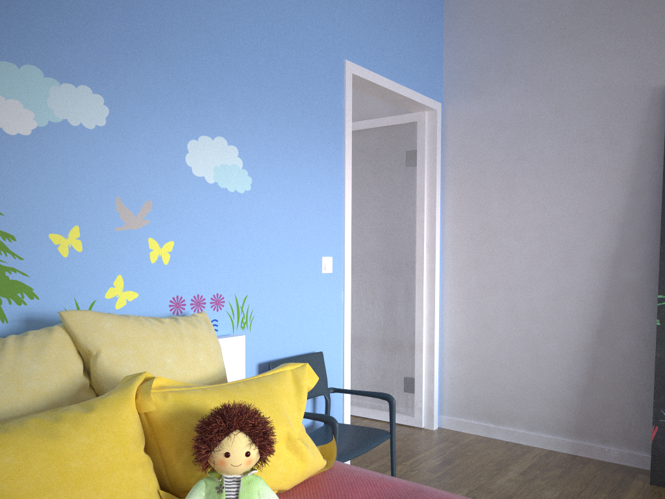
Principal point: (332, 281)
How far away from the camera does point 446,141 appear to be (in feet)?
12.3

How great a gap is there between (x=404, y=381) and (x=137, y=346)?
2.49 metres

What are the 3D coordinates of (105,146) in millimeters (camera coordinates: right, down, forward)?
(-755, -448, 1913)

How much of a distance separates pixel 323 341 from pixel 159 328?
3.95 feet

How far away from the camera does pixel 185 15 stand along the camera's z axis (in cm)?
215

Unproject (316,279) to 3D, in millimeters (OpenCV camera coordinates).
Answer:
(-77, -10, 2796)

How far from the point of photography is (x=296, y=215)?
2668mm

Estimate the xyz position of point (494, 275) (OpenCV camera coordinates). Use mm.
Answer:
(1007, -37, 3576)

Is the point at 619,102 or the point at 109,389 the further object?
the point at 619,102

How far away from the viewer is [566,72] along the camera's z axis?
10.7 ft

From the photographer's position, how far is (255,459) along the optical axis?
4.40 feet

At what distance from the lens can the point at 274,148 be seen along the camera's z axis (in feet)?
8.34

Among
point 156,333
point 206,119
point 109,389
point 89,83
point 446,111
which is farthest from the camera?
point 446,111

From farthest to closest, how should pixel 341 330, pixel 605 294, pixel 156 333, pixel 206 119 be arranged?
pixel 605 294 → pixel 341 330 → pixel 206 119 → pixel 156 333

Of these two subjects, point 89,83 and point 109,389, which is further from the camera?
point 89,83

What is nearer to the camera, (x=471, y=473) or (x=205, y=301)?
(x=205, y=301)

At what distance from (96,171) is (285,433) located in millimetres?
1063

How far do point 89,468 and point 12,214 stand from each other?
89 centimetres

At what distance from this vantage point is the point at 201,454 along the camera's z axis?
130cm

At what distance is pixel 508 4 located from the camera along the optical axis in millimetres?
3475

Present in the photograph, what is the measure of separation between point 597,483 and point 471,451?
0.70 m

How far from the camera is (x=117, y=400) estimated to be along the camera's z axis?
4.37 feet

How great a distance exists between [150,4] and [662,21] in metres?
2.56
